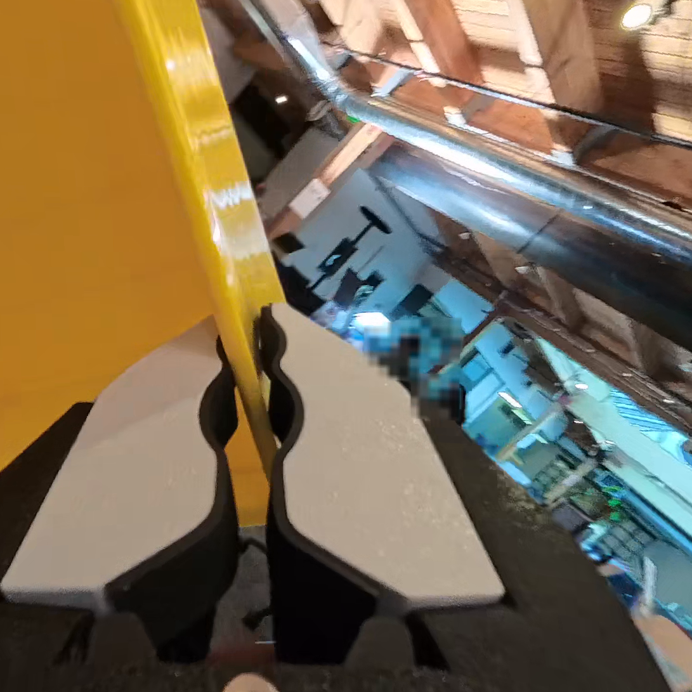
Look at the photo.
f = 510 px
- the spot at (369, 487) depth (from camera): 0.08 m.
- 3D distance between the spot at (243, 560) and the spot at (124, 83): 2.26 m.
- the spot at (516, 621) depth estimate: 0.06 m.
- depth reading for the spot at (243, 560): 2.15 m.
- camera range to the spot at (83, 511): 0.07 m.
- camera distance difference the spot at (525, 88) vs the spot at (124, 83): 4.51 m.
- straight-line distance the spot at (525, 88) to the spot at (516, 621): 5.28 m.
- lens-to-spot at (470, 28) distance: 4.61 m.
